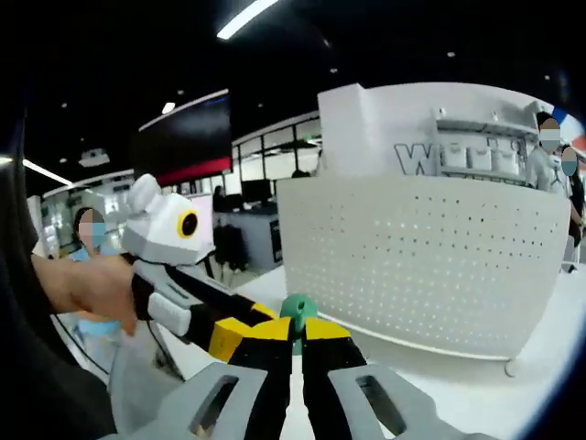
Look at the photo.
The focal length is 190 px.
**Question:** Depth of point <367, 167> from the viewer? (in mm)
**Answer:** 2448 mm

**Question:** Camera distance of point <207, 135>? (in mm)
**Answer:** 620 mm

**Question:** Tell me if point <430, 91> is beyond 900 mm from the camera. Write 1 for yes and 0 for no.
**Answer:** 1

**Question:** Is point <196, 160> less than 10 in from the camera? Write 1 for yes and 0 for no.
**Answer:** 0

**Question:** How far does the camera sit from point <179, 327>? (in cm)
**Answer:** 9.2 cm

